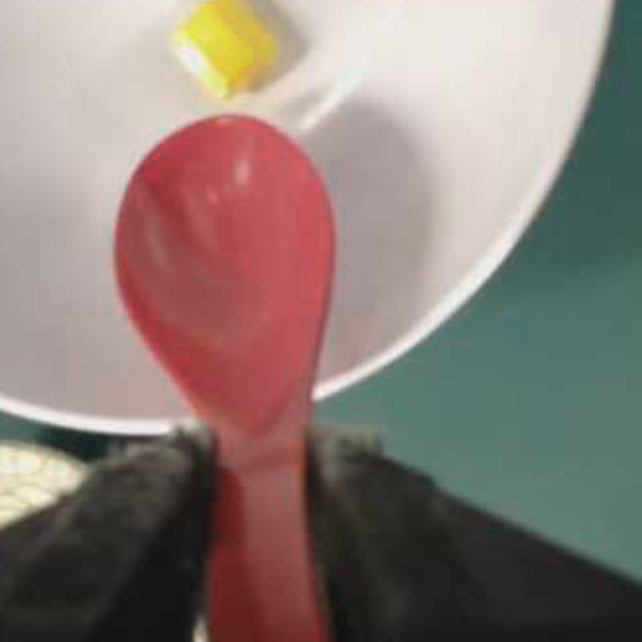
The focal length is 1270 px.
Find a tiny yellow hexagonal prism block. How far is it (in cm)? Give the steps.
Pixel: (220, 41)
Edges: (192, 12), (259, 79)
Size in pixels = √((259 − 192)² + (79 − 12)²) = 95 px
Actual size ≈ 1.6 cm
Distance = focal length × actual size / size in pixels = 1270 × 1.6 / 95 = 21.4 cm
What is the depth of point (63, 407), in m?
0.20
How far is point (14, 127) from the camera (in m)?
0.22
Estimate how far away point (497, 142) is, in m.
0.18
